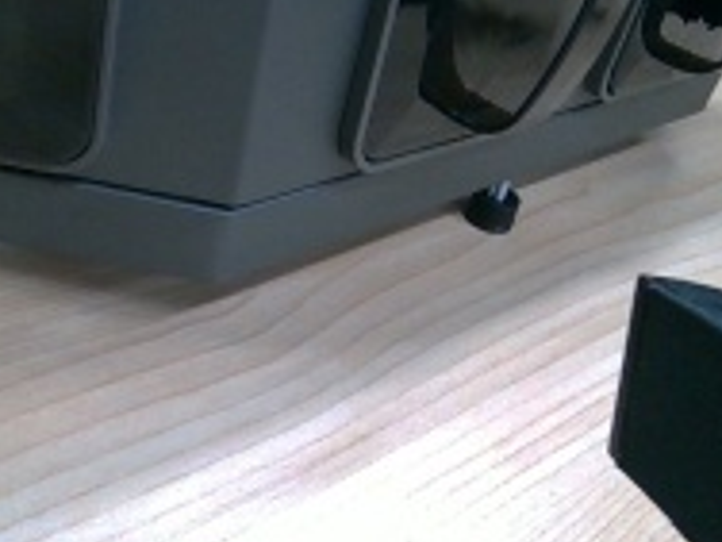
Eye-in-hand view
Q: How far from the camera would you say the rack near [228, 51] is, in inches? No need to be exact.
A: 6 inches
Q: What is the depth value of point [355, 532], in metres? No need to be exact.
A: 0.16 metres
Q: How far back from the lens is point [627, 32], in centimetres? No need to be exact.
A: 25 centimetres
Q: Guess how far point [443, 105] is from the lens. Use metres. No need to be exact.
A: 0.19 metres
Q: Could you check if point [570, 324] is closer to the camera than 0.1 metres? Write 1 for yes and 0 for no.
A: 0
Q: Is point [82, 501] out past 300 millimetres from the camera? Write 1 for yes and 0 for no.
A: 0
